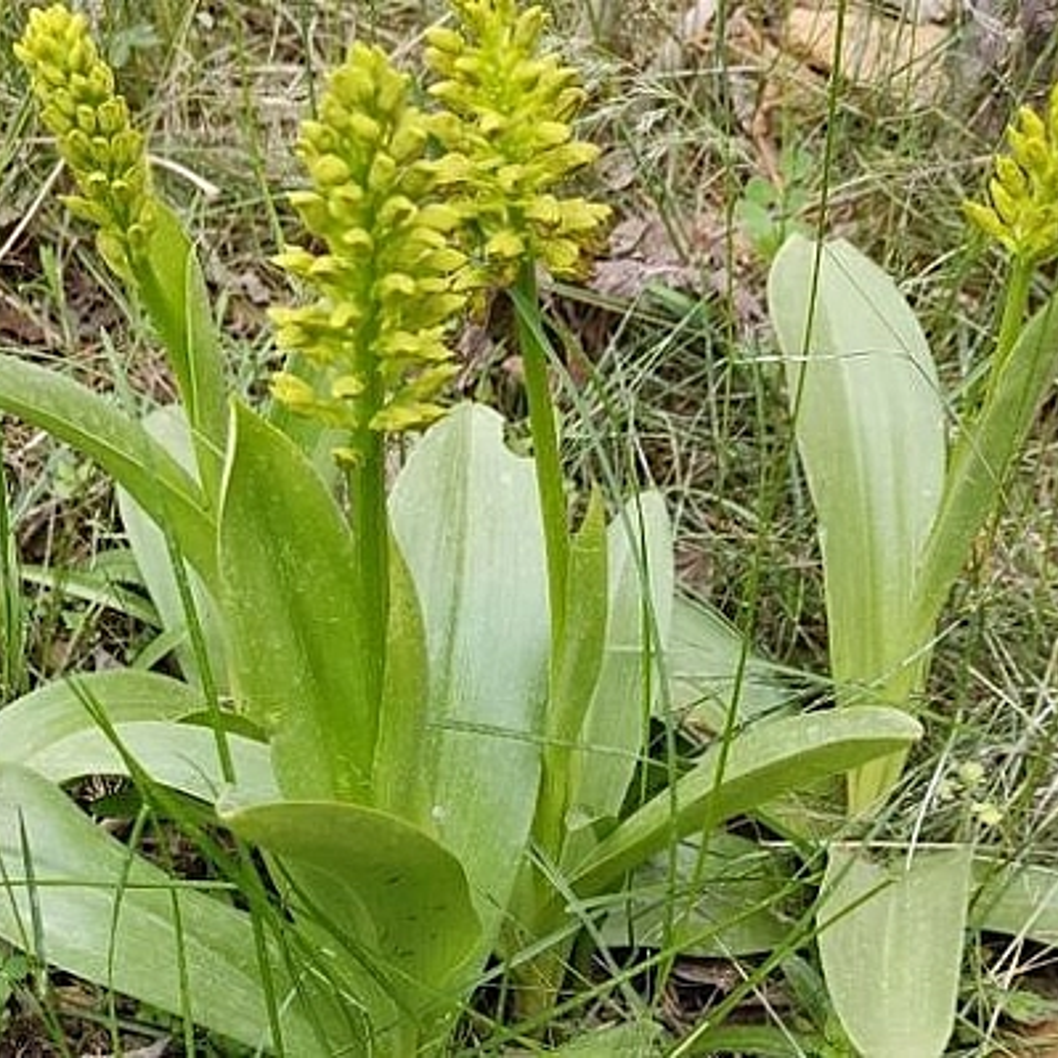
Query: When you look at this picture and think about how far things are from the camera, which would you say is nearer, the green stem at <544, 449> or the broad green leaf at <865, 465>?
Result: the green stem
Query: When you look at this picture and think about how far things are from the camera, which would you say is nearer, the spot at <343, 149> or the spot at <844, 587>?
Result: the spot at <343, 149>
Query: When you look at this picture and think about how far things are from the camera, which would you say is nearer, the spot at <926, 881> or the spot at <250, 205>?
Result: the spot at <926, 881>
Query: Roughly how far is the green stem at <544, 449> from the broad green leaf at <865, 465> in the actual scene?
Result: 13.9 cm
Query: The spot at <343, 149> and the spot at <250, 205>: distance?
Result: 32.2 cm
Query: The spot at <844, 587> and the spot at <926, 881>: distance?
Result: 7.9 cm
